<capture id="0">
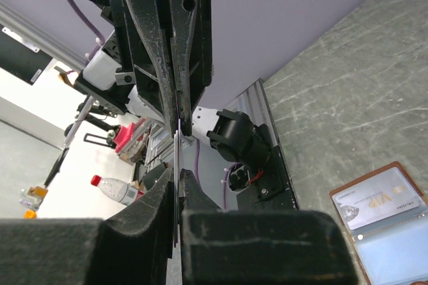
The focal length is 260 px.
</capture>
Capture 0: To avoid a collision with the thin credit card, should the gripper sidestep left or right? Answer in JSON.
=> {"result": "left"}
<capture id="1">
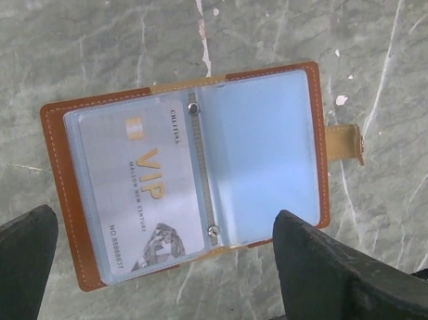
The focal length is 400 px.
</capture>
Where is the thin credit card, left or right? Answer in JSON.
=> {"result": "left"}
